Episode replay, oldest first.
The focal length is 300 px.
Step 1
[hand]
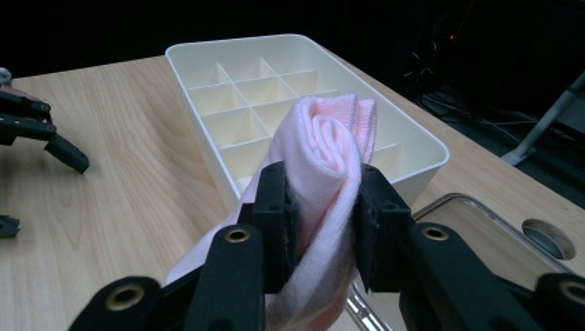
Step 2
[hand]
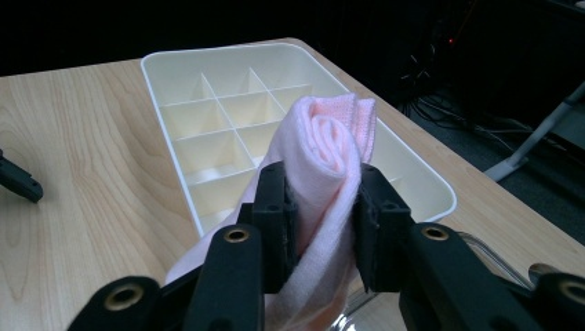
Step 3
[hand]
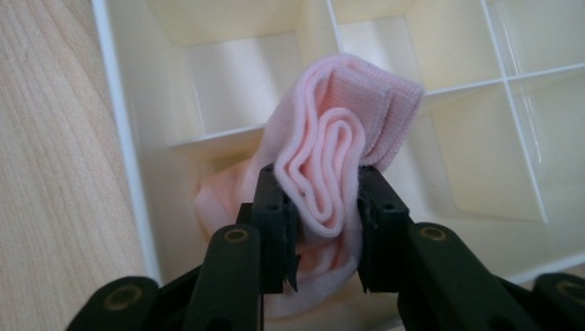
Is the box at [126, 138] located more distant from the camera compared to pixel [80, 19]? no
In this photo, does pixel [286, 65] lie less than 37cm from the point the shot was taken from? yes
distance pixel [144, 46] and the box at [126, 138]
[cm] about 4.5cm
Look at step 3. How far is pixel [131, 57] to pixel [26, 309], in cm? about 12.4cm
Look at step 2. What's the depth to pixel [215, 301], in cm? about 4.8cm
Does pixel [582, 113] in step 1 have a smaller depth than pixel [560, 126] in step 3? no
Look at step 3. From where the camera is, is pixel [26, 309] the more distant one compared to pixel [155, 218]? yes
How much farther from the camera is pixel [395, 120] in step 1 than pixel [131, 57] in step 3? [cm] 24.1cm
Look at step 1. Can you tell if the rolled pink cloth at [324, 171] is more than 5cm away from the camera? yes
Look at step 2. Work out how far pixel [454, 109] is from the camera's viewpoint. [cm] about 171.3cm
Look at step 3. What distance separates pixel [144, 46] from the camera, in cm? about 9.5cm
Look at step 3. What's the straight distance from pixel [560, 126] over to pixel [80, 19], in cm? about 24.6cm
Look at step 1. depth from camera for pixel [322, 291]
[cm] about 8.0cm
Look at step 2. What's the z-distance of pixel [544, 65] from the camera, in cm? about 141.2cm
